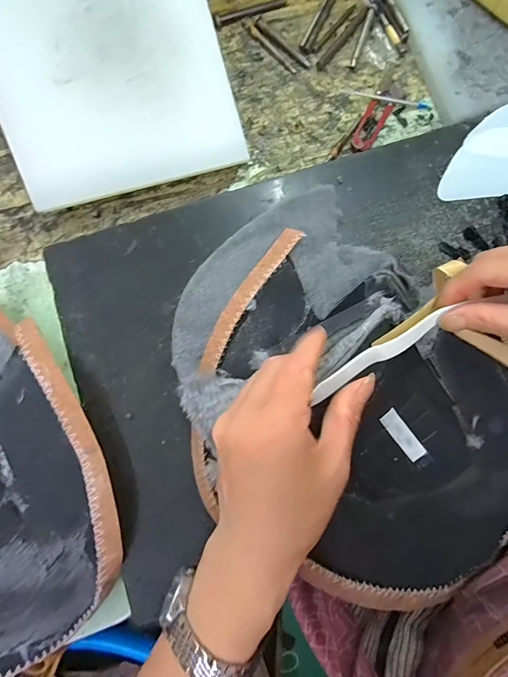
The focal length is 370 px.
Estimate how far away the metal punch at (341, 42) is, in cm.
41.2
